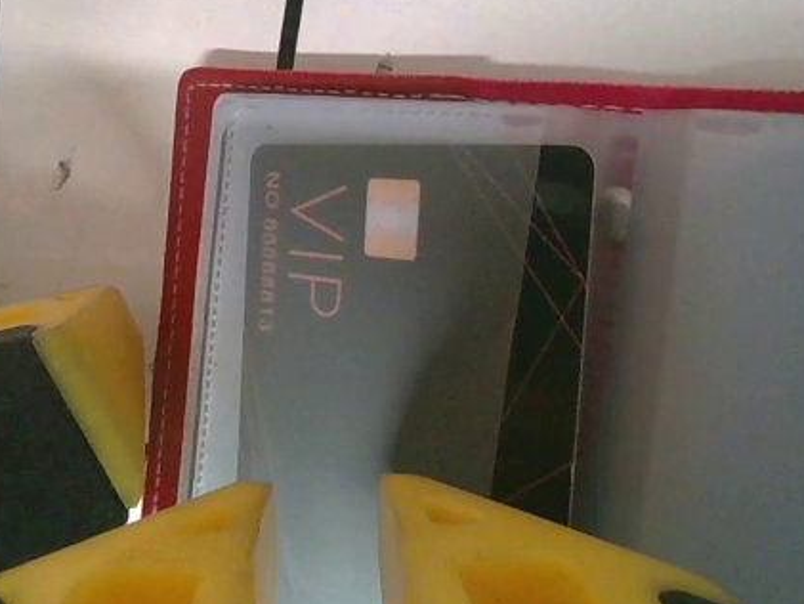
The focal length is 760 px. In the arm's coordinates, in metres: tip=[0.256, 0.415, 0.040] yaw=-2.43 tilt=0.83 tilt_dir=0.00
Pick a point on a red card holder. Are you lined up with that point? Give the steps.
Red card holder: pixel (190, 266)
Going straight down, the gripper lands at: (437, 471)
Error right in the image ~ -0.044 m
Error up in the image ~ 0.031 m
Image right, in the arm's axes = (cos(yaw), sin(yaw)) = (cos(-2.43), sin(-2.43)) = (-0.757, -0.653)
Image up, in the arm's axes = (-sin(yaw), cos(yaw)) = (0.653, -0.757)
Move = error right * image right + error up * image up = -0.044 * (-0.757, -0.653) + 0.031 * (0.653, -0.757) = (0.054, 0.005) m
Target = tip + move = (0.256, 0.415) + (0.054, 0.005) = (0.310, 0.420) m
Distance to move = sqrt(0.054**2 + 0.005**2) = 0.054 m
Lined up (within 0.02 m)? 0.054 >= 0.02, so no
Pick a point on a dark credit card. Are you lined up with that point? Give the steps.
Dark credit card: pixel (367, 287)
Going straight down, the gripper lands at: (437, 471)
Error right in the image ~ -0.002 m
Error up in the image ~ 0.028 m
Image right, in the arm's axes = (cos(yaw), sin(yaw)) = (cos(-2.43), sin(-2.43)) = (-0.757, -0.653)
Image up, in the arm's axes = (-sin(yaw), cos(yaw)) = (0.653, -0.757)
Move = error right * image right + error up * image up = -0.002 * (-0.757, -0.653) + 0.028 * (0.653, -0.757) = (0.020, -0.020) m
Target = tip + move = (0.256, 0.415) + (0.020, -0.020) = (0.276, 0.395) m
Distance to move = sqrt(0.020**2 + (-0.020)**2) = 0.028 m
Lined up (within 0.02 m)? 0.028 >= 0.02, so no
